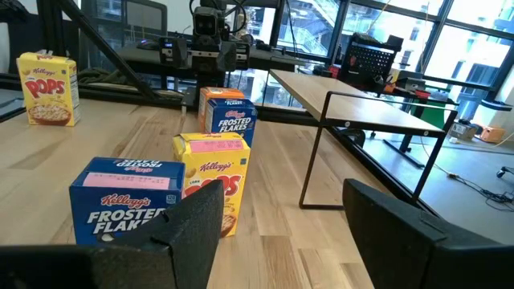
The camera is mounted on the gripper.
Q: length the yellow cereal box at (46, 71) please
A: 12.9 centimeters end to end.
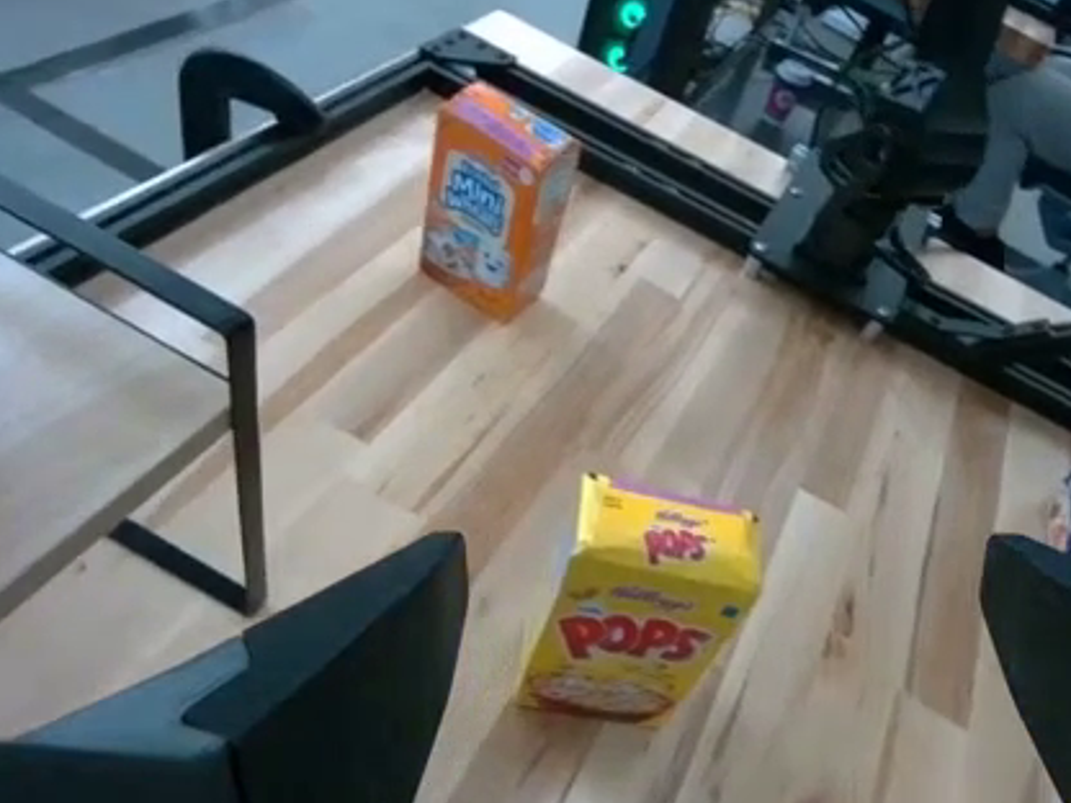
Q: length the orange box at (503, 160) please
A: 12.6 centimeters end to end.
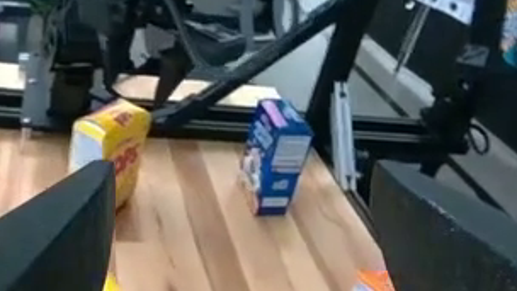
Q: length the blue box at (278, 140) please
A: 13.9 centimeters end to end.
